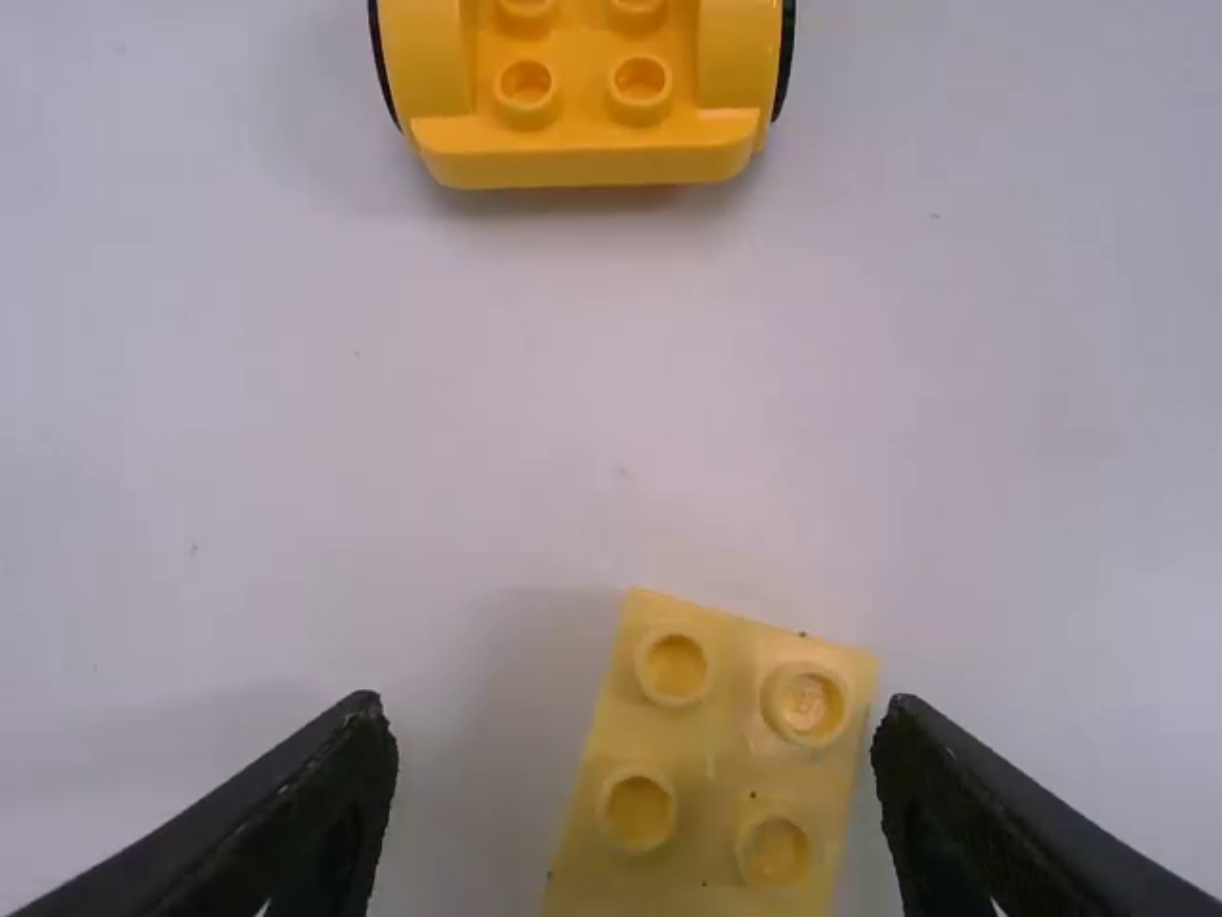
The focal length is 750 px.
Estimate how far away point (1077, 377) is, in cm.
12.0
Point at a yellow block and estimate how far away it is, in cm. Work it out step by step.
Pixel: (722, 746)
Edges: (584, 750), (845, 823)
Apparent size = √((845 - 584)² + (823 - 750)²) = 271 px
Physical size ≈ 3.1 cm
Distance from the camera = focal length · physical size / apparent size = 750 · 3.1 / 271 = 8.6 cm
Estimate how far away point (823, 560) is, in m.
0.11
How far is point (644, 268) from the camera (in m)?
0.12
